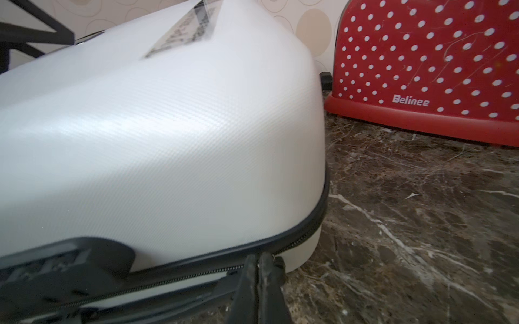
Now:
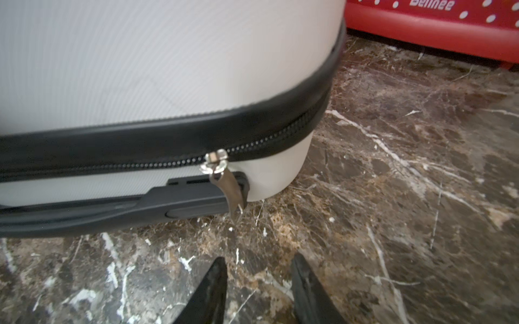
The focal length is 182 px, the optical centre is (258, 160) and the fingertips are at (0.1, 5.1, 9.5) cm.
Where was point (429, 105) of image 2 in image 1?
[427, 187]
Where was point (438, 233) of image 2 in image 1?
out of view
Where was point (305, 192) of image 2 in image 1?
[319, 282]
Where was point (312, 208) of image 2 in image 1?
[326, 299]
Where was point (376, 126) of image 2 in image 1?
[379, 210]
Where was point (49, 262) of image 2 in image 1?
out of view
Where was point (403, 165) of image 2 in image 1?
[408, 252]
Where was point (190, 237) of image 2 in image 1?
out of view
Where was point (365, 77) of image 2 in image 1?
[365, 160]
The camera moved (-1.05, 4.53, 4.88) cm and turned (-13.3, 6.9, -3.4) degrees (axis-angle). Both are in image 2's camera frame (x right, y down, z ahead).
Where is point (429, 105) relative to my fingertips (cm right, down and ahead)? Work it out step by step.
Same point in image 1: (427, 187)
Lens distortion: small, but non-square pixels can throw off triangulation
Depth: about 20.5 cm
Right of the camera: about 19.3 cm
Down from the camera: about -5.8 cm
From the fingertips = (right, down, depth) - fingertips = (19.3, -5.8, 20.5) - (0.1, 5.1, 9.5) = (19.2, -10.9, 11.0) cm
Between the fingers? no
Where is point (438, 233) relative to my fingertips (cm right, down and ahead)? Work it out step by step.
Same point in image 1: out of view, so can't triangulate
Depth: about 14.0 cm
Right of the camera: about 13.9 cm
Down from the camera: about 5.2 cm
From the fingertips = (right, down, depth) - fingertips = (13.9, 5.2, 14.0) - (0.1, 5.1, 9.5) = (13.8, 0.1, 4.5) cm
Between the fingers? no
